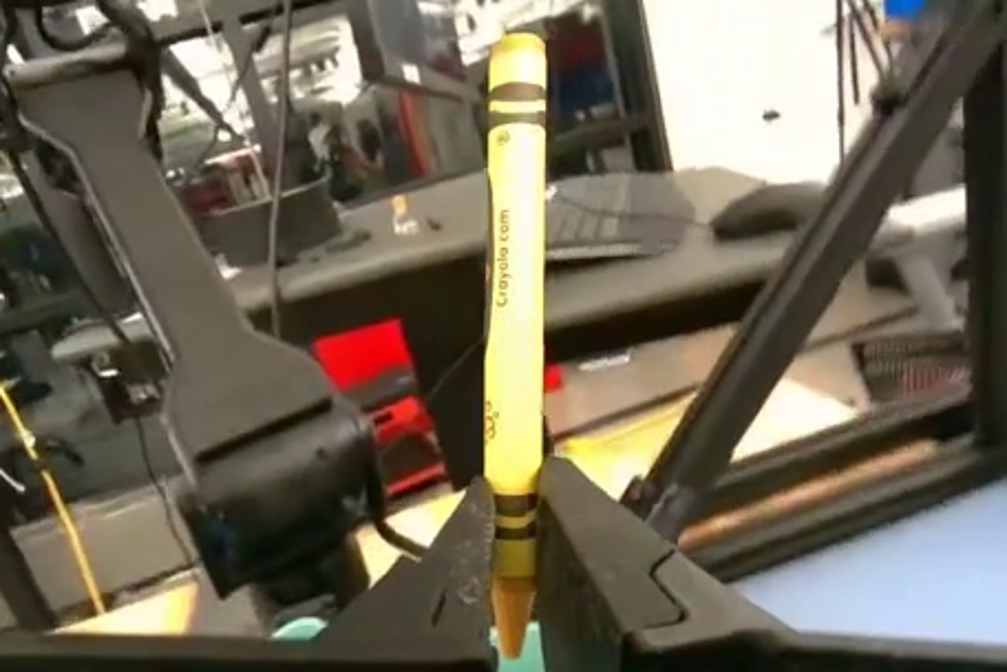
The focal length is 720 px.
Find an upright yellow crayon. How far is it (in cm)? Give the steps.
Position in the image: (517, 330)
Opposite edges: (512, 657), (517, 34)
Apparent size = √((517 - 512)² + (657 - 34)²) = 623 px
True size ≈ 8.1 cm
Distance = focal length · true size / apparent size = 720 · 8.1 / 623 = 9.4 cm
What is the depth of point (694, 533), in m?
0.362
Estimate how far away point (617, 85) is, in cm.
302.5
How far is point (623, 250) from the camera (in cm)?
69.0
